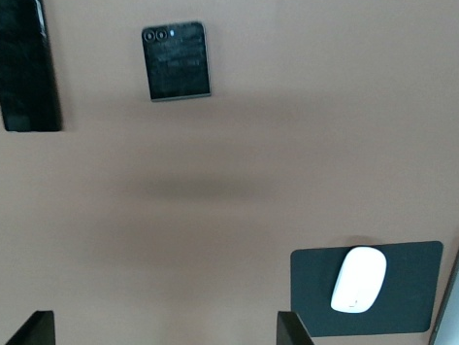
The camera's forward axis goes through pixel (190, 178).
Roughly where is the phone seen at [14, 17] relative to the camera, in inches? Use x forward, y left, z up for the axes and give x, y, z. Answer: (16.4, 7.7, 7.0)
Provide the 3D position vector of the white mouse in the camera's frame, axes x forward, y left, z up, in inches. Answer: (20.1, -9.3, -5.0)
